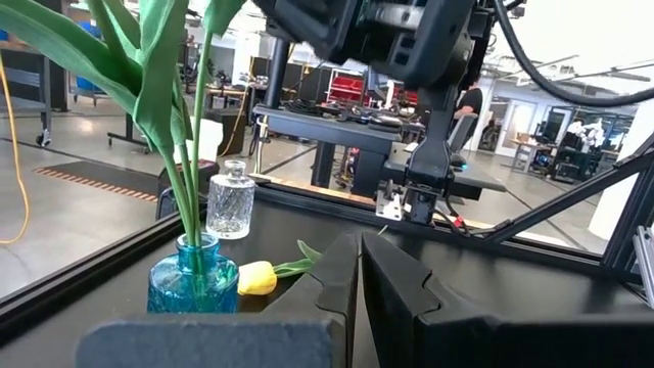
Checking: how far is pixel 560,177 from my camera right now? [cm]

Approximately 500.4 centimeters.

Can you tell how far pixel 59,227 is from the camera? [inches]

80.0 inches or so.

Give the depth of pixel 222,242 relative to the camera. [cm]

About 45.6 centimeters from the camera.

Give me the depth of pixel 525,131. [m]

About 4.930 meters from the camera.

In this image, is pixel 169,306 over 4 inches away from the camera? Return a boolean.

true

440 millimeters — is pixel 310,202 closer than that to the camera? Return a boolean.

false

